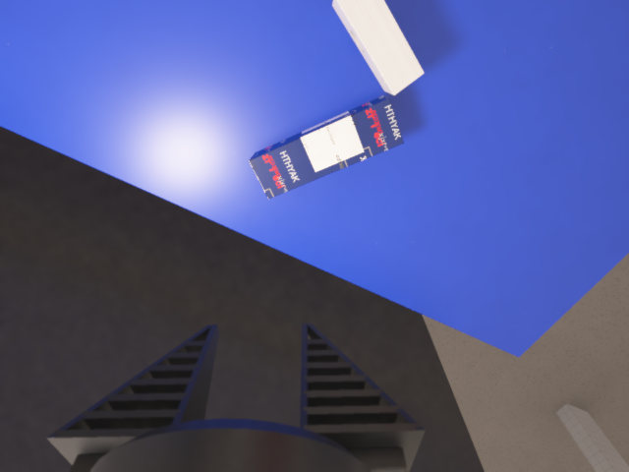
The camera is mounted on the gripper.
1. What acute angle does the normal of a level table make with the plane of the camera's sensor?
64°
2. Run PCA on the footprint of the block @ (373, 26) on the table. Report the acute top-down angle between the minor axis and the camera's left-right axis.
39°
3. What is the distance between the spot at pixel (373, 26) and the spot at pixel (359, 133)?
12cm
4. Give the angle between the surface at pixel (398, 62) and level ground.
0°
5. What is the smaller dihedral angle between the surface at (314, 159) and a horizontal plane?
0°
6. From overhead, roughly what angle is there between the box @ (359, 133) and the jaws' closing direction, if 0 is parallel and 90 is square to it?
23°
